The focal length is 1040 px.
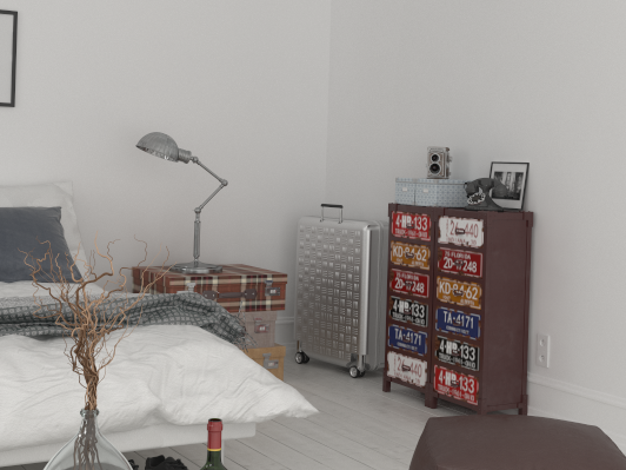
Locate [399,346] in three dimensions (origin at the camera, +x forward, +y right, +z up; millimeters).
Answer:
(5134, 420, -541)

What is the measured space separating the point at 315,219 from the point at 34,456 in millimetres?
2852

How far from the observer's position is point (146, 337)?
136 inches

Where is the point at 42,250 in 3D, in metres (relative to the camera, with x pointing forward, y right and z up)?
(4.72, -1.22, -0.07)

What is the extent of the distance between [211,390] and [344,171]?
292cm

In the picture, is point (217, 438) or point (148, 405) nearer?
point (217, 438)

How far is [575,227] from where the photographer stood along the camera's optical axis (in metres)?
4.49

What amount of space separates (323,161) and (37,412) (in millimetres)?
3439

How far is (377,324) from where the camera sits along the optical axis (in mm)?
5521

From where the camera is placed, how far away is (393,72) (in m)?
5.63

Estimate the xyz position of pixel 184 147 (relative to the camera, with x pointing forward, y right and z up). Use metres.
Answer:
(5.76, -0.72, 0.48)

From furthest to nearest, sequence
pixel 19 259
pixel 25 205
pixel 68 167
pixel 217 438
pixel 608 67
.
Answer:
pixel 68 167
pixel 25 205
pixel 19 259
pixel 608 67
pixel 217 438

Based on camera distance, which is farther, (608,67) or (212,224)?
(212,224)

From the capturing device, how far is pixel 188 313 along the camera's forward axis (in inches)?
147

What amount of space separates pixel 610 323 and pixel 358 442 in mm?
1143

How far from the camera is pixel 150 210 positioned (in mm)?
5691

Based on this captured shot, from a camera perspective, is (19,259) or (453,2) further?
(453,2)

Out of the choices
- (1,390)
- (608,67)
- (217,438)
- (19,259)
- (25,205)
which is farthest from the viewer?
(25,205)

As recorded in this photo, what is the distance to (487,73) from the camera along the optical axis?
4.97 meters

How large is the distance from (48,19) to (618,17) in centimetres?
284

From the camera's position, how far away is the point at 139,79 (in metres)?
5.60

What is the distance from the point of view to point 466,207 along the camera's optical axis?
15.5ft

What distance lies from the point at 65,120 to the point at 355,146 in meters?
1.64
